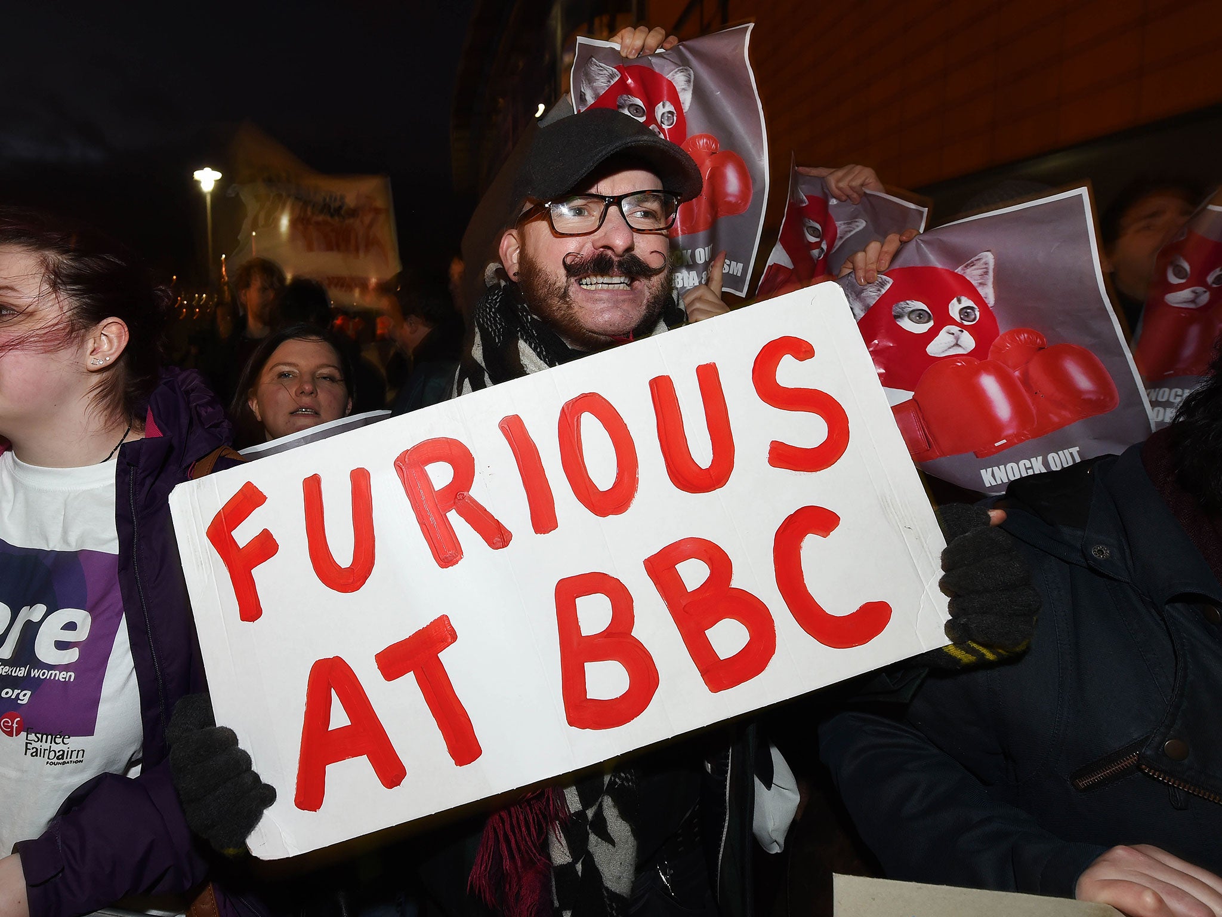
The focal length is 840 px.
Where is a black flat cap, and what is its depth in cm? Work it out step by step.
Location: (594, 148)
Edge pixels: (525, 158), (687, 156)
Apparent span = √((687 − 525)² + (158 − 156)²) = 162 px
Physical span ≈ 15.1 cm
Distance = focal length × physical span / apparent span = 840 × 15.1 / 162 = 78.3 cm
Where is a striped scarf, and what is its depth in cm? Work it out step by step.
Location: (520, 340)
Edge pixels: (463, 350), (683, 313)
Apparent span = √((683 − 463)² + (350 − 313)²) = 223 px
Physical span ≈ 22.6 cm
Distance = focal length × physical span / apparent span = 840 × 22.6 / 223 = 85.1 cm
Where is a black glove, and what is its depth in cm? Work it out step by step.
Location: (983, 591)
Edge pixels: (974, 506), (990, 661)
Apparent span = √((990 − 974)² + (661 − 506)²) = 156 px
Physical span ≈ 11.1 cm
Distance = focal length × physical span / apparent span = 840 × 11.1 / 156 = 59.8 cm
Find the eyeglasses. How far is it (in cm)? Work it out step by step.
Location: (599, 206)
Edge pixels: (522, 217), (678, 208)
Apparent span = √((678 − 522)² + (217 − 208)²) = 156 px
Physical span ≈ 14.9 cm
Distance = focal length × physical span / apparent span = 840 × 14.9 / 156 = 80.2 cm
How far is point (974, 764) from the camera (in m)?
0.650
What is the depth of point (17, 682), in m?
0.624
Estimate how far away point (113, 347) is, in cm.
68.3
